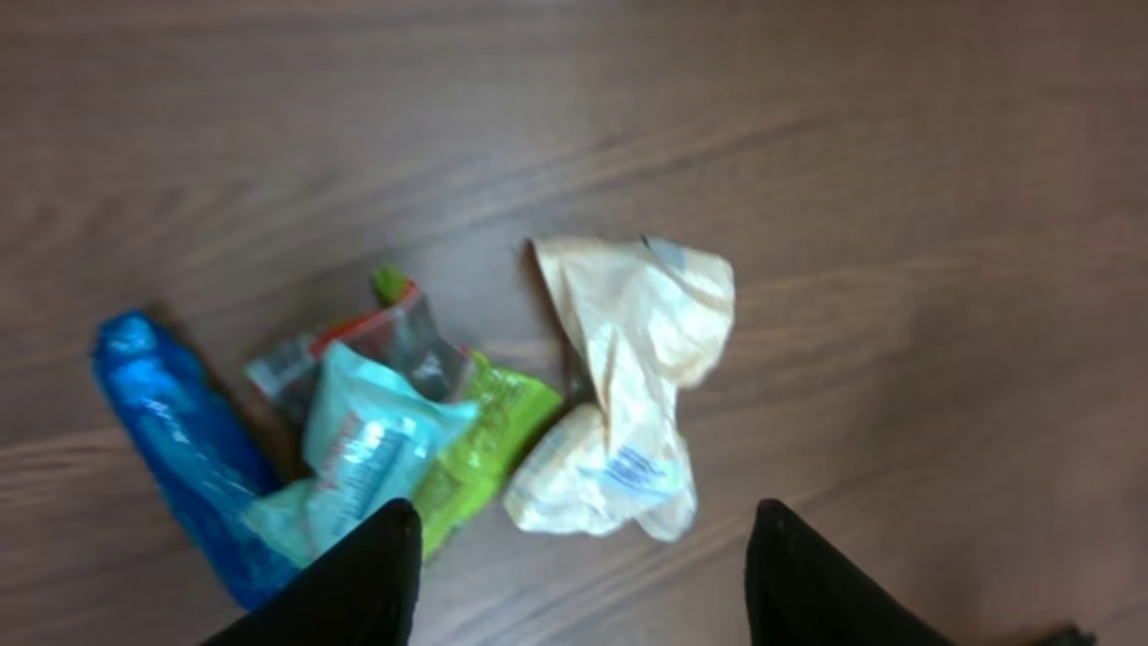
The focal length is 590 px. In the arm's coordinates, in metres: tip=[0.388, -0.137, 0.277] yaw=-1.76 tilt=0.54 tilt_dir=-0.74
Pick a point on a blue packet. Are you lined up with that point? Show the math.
Blue packet: at (208, 467)
Where the gripper would land: (446, 382)
Gap right in the picture ~ -0.119 m
Gap up in the picture ~ -0.043 m
Picture right, in the arm's axes = (cos(yaw), sin(yaw)) = (cos(-1.76), sin(-1.76)) = (-0.188, -0.982)
Picture up, in the arm's axes = (-sin(yaw), cos(yaw)) = (0.982, -0.188)
Move = gap right * picture right + gap up * picture up = -0.119 * (-0.188, -0.982) + (-0.043) * (0.982, -0.188) = (-0.020, 0.125) m
New position = tip + move = (0.388, -0.137) + (-0.020, 0.125) = (0.368, -0.012) m
Distance to move = sqrt((-0.020)**2 + 0.125**2) = 0.127 m
Lined up (within 0.02 m)? 0.127 >= 0.02, so no
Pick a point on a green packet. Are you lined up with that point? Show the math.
Green packet: at (472, 469)
Where the gripper would land: (446, 382)
Gap right in the picture ~ 0.017 m
Gap up in the picture ~ -0.054 m
Picture right, in the arm's axes = (cos(yaw), sin(yaw)) = (cos(-1.76), sin(-1.76)) = (-0.188, -0.982)
Picture up, in the arm's axes = (-sin(yaw), cos(yaw)) = (0.982, -0.188)
Move = gap right * picture right + gap up * picture up = 0.017 * (-0.188, -0.982) + (-0.054) * (0.982, -0.188) = (-0.056, -0.007) m
New position = tip + move = (0.388, -0.137) + (-0.056, -0.007) = (0.332, -0.144) m
Distance to move = sqrt((-0.056)**2 + (-0.007)**2) = 0.056 m
Lined up (within 0.02 m)? 0.056 >= 0.02, so no
